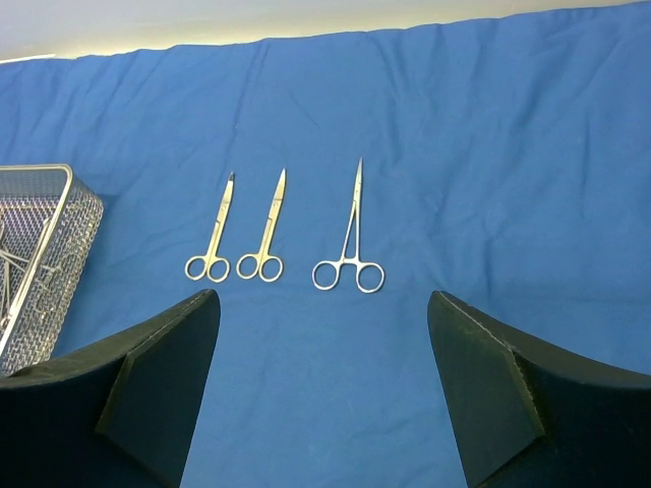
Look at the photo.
Q1. By how much, and which way, is the blue cloth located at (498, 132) off to the side of the gripper?
a) right 19 cm b) left 19 cm
A1. a)

Q2. What is the depth gap between the gripper fingertips and the blue cloth, along the approach direction only?
a) 267 cm b) 60 cm c) 127 cm d) 29 cm
A2. d)

Q3. How far to go forward till I'm level with the instrument located at (356, 214)?
a) 105 cm b) 10 cm c) 48 cm d) 22 cm
A3. d)

Q4. Looking at this frame, should the TCP go left to align with the instrument located at (356, 214)?
a) No b) Yes
A4. a)

